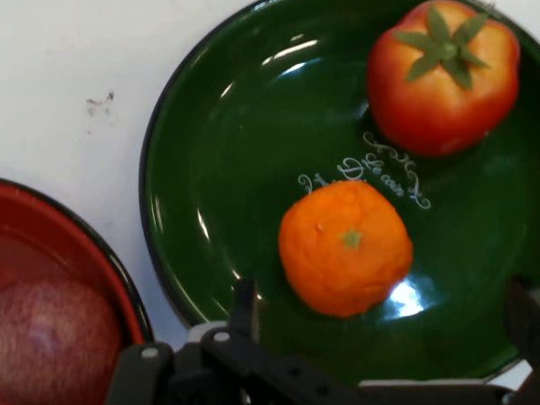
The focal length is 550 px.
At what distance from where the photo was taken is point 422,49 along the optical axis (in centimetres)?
25.7

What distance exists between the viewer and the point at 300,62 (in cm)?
32.8

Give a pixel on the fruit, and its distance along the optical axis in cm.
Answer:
[48, 345], 23.7 cm

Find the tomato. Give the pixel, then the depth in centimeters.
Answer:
[442, 76], 25.3 centimeters

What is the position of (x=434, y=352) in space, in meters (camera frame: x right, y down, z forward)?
(0.077, 0.071, 0.263)

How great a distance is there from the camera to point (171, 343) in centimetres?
28.9

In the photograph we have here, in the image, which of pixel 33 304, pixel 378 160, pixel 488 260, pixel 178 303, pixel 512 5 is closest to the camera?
pixel 33 304

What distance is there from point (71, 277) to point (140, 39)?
15.2cm

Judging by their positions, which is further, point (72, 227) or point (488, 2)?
point (488, 2)

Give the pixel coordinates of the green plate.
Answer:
(230,160)

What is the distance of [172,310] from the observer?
0.29 m

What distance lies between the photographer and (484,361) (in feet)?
0.80

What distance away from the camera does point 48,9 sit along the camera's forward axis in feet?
1.19

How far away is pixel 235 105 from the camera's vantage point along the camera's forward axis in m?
0.32

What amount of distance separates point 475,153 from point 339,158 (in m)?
0.07

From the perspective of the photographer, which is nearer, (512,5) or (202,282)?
(202,282)

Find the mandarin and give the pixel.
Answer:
(345,247)

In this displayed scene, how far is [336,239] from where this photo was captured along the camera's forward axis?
244 mm

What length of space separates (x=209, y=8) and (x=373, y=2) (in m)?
0.10

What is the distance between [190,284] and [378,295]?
0.09 meters

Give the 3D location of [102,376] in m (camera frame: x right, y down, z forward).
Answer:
(-0.074, 0.077, 0.250)
